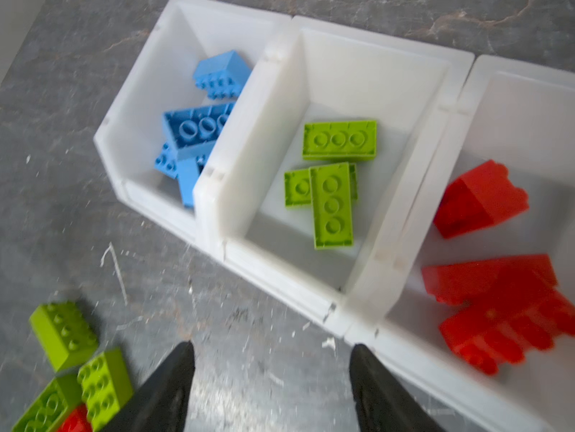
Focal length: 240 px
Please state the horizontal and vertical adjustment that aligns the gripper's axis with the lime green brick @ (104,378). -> 153mm left / 139mm down
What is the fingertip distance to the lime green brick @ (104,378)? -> roughly 220mm
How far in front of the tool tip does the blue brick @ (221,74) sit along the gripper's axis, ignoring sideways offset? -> roughly 191mm
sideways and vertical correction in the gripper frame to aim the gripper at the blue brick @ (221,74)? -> 44mm left / 96mm up
